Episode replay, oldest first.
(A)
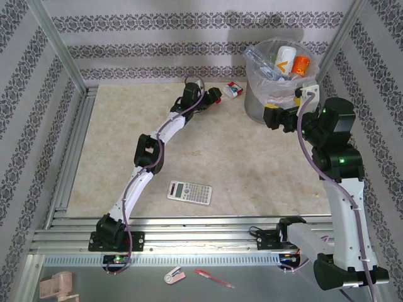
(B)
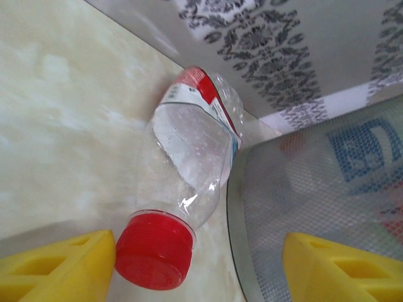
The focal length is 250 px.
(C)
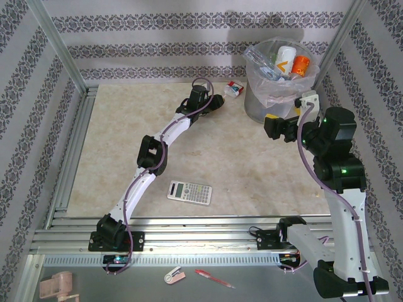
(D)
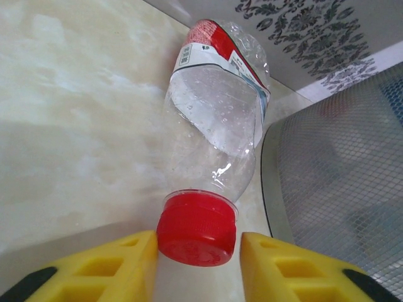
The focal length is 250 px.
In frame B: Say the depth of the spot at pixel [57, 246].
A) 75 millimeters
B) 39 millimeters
A) 75 millimeters
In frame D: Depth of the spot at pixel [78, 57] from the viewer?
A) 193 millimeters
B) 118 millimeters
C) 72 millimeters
B) 118 millimeters
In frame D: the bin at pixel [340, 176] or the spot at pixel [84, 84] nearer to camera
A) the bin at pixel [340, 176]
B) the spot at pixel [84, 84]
B) the spot at pixel [84, 84]
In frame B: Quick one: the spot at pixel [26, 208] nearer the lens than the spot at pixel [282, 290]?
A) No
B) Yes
B) Yes
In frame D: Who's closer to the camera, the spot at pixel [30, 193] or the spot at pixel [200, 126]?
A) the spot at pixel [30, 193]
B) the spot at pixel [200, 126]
A) the spot at pixel [30, 193]
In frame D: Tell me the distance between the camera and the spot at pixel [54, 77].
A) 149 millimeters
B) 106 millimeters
B) 106 millimeters
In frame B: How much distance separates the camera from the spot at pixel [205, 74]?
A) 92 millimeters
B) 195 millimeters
B) 195 millimeters
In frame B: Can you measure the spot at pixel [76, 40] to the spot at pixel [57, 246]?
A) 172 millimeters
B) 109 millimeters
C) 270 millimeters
B) 109 millimeters
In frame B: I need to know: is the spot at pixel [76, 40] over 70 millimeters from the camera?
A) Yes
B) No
A) Yes
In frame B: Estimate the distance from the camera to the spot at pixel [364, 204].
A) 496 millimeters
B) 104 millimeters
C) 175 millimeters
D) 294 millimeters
C) 175 millimeters
